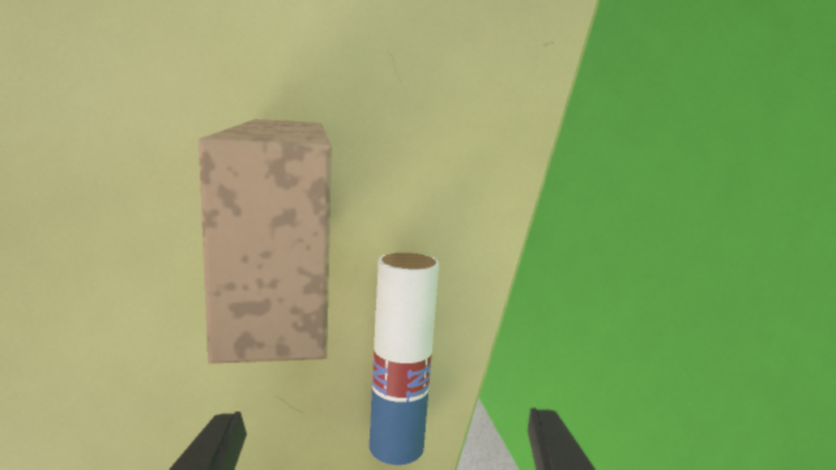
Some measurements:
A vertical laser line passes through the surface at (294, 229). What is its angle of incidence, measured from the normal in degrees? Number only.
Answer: 0
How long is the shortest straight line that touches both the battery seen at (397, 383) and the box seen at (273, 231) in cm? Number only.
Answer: 1.8
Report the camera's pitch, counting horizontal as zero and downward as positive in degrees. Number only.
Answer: 71
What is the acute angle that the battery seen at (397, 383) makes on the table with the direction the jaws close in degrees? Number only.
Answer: 85
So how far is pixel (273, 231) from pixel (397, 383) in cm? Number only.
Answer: 9.1
